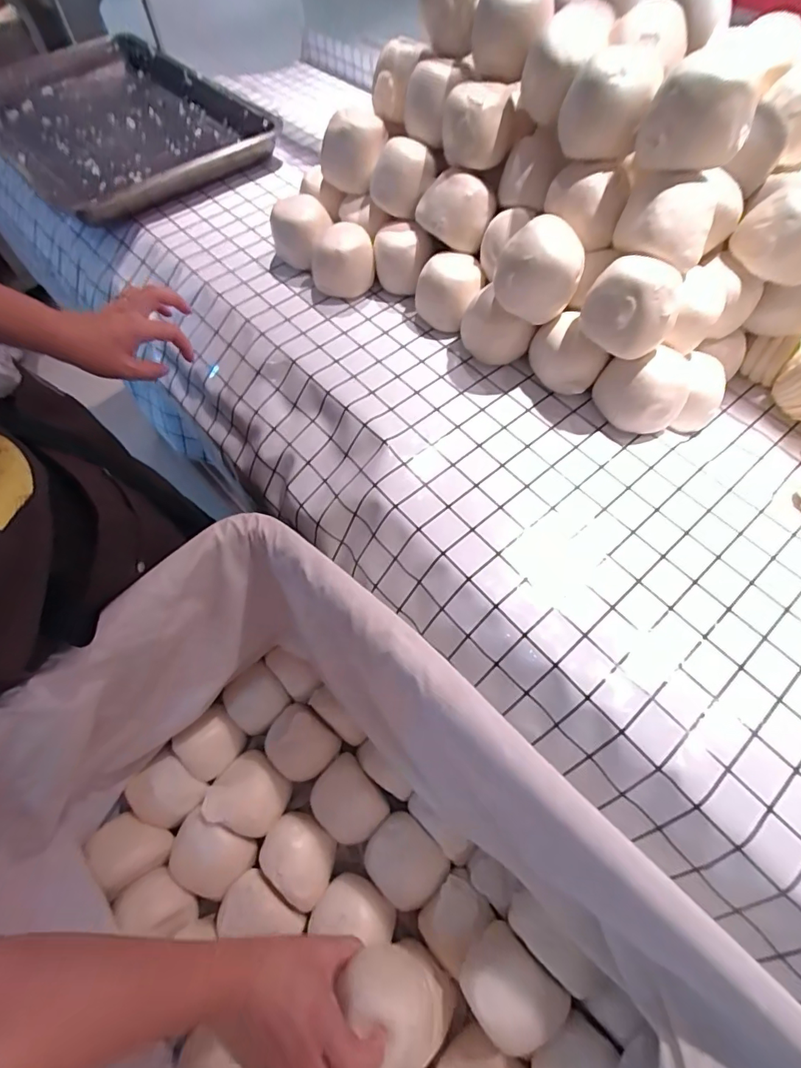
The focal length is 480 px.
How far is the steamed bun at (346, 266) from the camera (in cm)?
65.1
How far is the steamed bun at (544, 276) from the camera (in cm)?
51.5
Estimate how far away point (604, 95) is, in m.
0.427
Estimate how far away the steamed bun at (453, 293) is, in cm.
61.1
